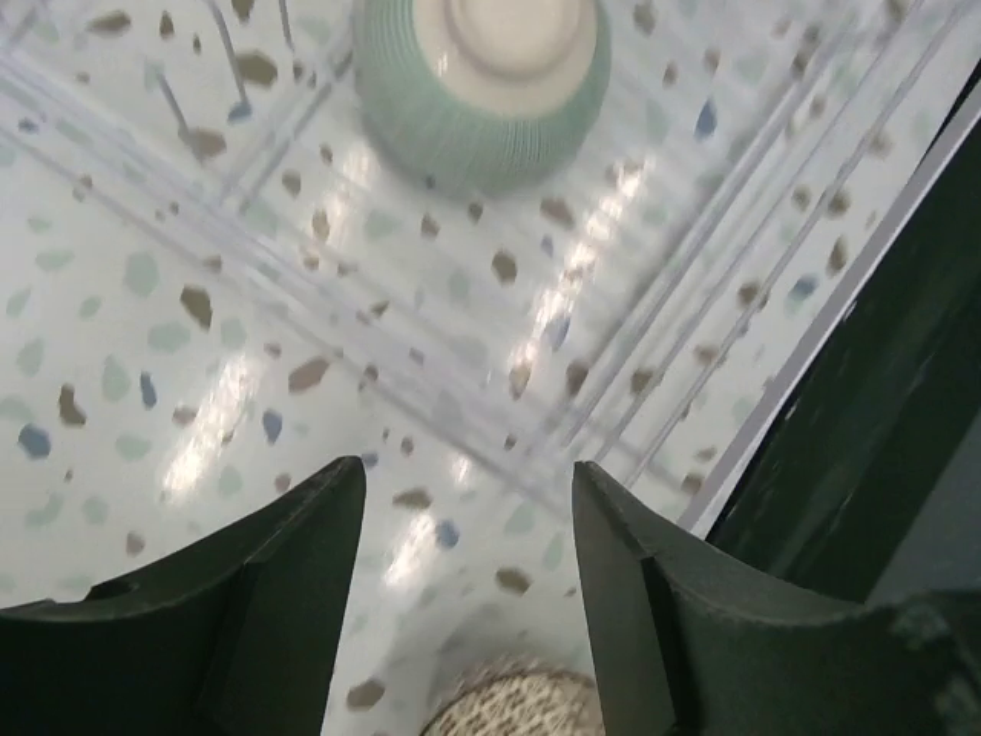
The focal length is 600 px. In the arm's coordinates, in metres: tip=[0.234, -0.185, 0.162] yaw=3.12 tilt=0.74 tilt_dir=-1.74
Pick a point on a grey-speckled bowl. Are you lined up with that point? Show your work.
Grey-speckled bowl: at (514, 703)
Where the gripper would land if lowered straight down: (437, 386)
Error right in the picture ≈ 0.032 m
Error up in the picture ≈ -0.139 m
Picture right, in the arm's axes = (cos(yaw), sin(yaw)) = (cos(3.12), sin(3.12)) = (-1.000, 0.022)
Picture up, in the arm's axes = (-sin(yaw), cos(yaw)) = (-0.022, -1.000)
Move = error right · picture right + error up · picture up = 0.032 · (-1.000, 0.022) + (-0.139) · (-0.022, -1.000) = (-0.029, 0.140) m
New position = tip + move = (0.234, -0.185) + (-0.029, 0.140) = (0.205, -0.045) m
Length of the move = √((-0.029)² + 0.140²) = 0.143 m
Lined up (within 0.02 m)? 0.143 ≥ 0.02, so no
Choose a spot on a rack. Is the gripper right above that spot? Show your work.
Rack: at (460, 384)
Where the gripper would land if lowered straight down: (437, 386)
Error right in the picture ≈ 0.012 m
Error up in the picture ≈ 0.001 m
Picture right, in the arm's axes = (cos(yaw), sin(yaw)) = (cos(3.12), sin(3.12)) = (-1.000, 0.022)
Picture up, in the arm's axes = (-sin(yaw), cos(yaw)) = (-0.022, -1.000)
Move = error right · picture right + error up · picture up = 0.012 · (-1.000, 0.022) + 0.001 · (-0.022, -1.000) = (-0.012, -0.001) m
New position = tip + move = (0.234, -0.185) + (-0.012, -0.001) = (0.222, -0.186) m
Length of the move = √((-0.012)² + (-0.001)²) = 0.012 m
Lined up (within 0.02 m)? 0.012 < 0.02, so yes
